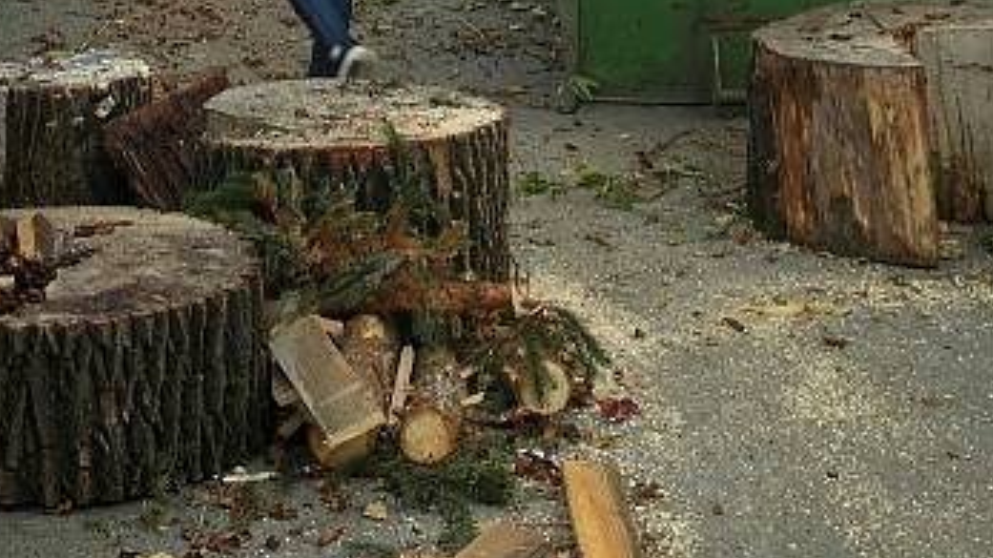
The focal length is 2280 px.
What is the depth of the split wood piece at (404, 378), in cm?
517.4
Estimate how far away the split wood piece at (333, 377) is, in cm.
502.0
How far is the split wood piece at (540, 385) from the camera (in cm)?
533.6
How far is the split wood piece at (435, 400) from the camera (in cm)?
510.2
